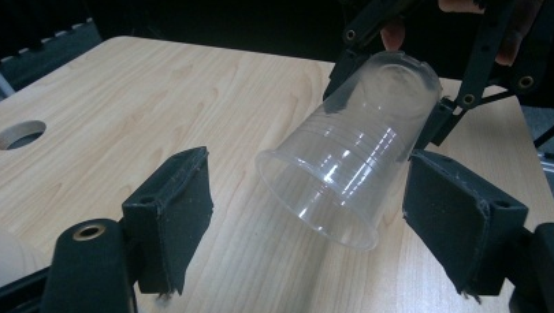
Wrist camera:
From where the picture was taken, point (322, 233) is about 0.168 m away.
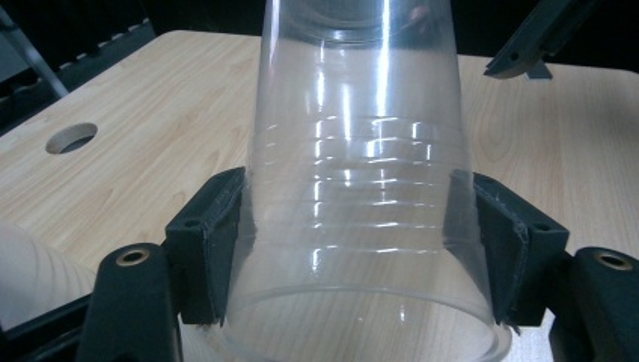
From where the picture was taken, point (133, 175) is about 0.284 m away.
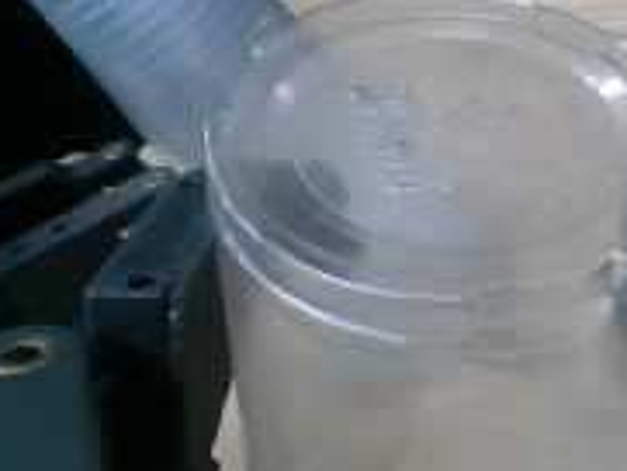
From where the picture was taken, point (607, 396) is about 0.080 m away.
